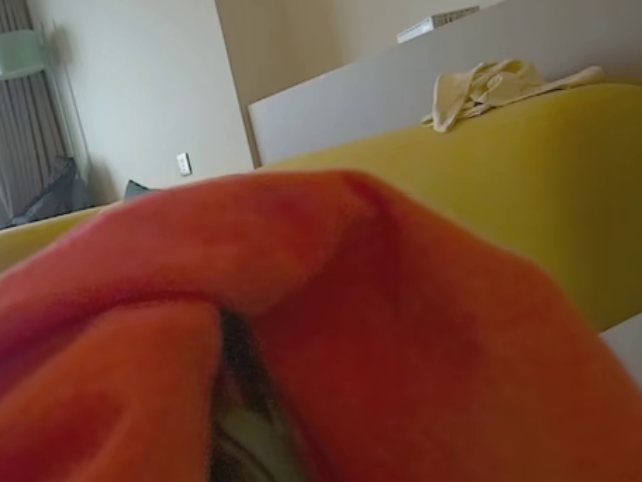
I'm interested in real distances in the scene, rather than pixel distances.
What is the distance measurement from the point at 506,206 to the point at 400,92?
595 mm

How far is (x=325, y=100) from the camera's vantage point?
1.86 meters

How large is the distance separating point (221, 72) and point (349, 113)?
0.66m

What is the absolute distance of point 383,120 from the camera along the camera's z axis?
1697 millimetres

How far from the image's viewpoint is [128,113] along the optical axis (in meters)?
2.88

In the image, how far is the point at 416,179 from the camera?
1.27 m

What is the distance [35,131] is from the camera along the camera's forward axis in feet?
11.41

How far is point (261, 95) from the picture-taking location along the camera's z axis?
2.28 meters

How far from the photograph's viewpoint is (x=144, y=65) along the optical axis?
265.7 cm

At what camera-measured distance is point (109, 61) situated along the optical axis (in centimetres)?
289.4

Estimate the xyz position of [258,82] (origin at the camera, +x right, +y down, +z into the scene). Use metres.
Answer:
(-0.202, -0.517, 2.278)

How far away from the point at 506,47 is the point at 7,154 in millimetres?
2798

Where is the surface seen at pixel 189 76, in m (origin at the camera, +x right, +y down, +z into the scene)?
(-0.460, -0.581, 2.423)

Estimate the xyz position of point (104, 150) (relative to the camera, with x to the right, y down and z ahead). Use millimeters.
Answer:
(-1006, -425, 3165)

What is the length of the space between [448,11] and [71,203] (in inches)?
87.86

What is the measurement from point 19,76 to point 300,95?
2185 mm

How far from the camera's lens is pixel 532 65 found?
1.31m
